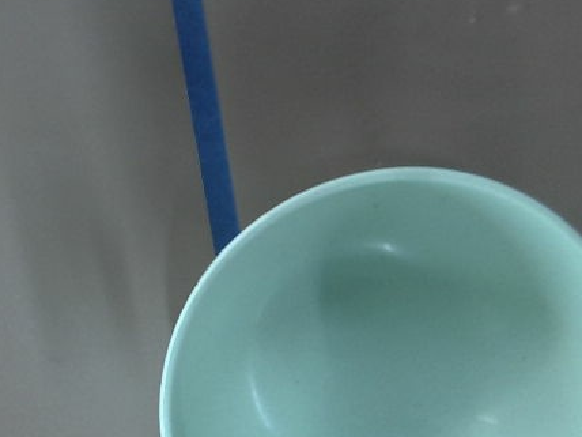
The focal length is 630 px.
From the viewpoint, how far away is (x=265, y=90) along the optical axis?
0.673ft

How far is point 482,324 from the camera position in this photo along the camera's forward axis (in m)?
0.22

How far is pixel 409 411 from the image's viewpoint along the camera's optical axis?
0.22 m

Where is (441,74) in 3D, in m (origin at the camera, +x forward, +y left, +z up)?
(0.211, -0.048, 0.046)

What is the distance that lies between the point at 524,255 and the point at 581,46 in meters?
0.07

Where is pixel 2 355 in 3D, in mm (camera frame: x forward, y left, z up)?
(204, 98, -46)

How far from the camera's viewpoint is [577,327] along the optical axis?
19.8 cm

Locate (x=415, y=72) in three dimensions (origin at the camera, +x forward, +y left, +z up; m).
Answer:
(0.210, -0.040, 0.047)

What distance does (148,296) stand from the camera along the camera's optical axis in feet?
0.68

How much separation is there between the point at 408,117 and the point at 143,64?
8.7 centimetres

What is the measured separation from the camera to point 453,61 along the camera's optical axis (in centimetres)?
21.1

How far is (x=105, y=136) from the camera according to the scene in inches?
7.88

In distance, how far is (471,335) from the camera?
219 millimetres

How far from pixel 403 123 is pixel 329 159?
26mm

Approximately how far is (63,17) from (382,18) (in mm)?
100

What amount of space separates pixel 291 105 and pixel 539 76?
0.265 feet

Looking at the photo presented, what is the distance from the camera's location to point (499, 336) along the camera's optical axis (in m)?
0.21

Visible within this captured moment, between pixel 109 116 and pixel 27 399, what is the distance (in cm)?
10.0
